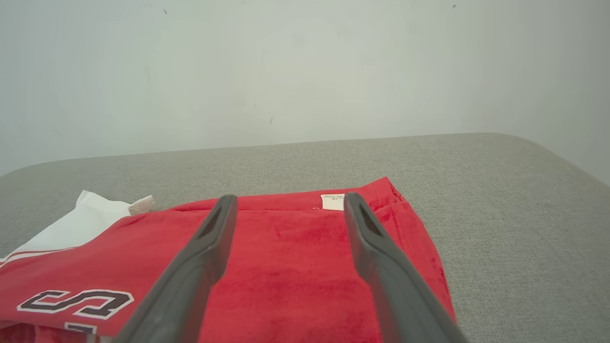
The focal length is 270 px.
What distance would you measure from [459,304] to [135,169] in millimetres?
482

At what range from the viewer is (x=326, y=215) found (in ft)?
0.832

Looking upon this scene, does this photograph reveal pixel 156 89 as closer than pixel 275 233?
No

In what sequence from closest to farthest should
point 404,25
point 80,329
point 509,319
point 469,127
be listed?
point 80,329 → point 509,319 → point 404,25 → point 469,127

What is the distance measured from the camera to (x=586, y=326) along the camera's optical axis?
0.175 meters

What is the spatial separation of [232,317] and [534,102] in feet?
2.479

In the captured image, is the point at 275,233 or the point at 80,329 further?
the point at 275,233

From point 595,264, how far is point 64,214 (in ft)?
1.899

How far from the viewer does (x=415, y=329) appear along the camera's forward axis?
0.194 feet

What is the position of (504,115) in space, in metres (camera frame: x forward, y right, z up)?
(0.625, 0.458, 0.128)

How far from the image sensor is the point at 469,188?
0.321 meters

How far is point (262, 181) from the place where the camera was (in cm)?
36.6

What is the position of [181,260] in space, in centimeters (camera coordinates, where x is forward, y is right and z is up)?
(7.4, -3.6, -2.6)

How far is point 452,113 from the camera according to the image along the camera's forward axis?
63.2 centimetres

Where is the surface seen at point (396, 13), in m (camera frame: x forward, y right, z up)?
(0.557, 0.183, 0.315)

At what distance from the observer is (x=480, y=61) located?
0.582 meters

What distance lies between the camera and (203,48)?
0.605 metres

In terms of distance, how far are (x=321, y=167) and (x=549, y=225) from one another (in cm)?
26.5

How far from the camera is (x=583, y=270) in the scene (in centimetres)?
21.2

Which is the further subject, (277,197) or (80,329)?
(277,197)

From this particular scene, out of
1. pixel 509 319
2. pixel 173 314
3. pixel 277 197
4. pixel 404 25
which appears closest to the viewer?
pixel 173 314

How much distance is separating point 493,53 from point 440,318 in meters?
0.687

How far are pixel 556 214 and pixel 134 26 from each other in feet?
2.628
